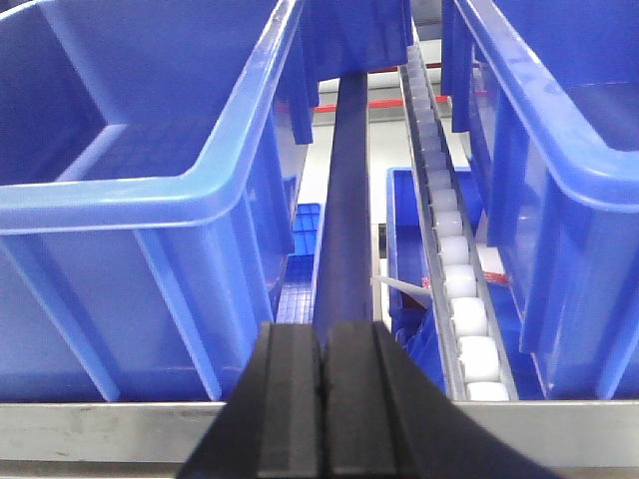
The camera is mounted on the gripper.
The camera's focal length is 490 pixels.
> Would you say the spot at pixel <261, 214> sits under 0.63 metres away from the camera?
Yes.
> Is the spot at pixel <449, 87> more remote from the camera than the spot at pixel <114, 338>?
Yes.
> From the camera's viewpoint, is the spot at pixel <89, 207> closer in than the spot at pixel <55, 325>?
Yes.
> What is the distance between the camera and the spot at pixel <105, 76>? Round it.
0.64 metres.
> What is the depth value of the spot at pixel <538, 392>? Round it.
0.31 metres.
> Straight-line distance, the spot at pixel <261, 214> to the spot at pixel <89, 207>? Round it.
0.12 metres.
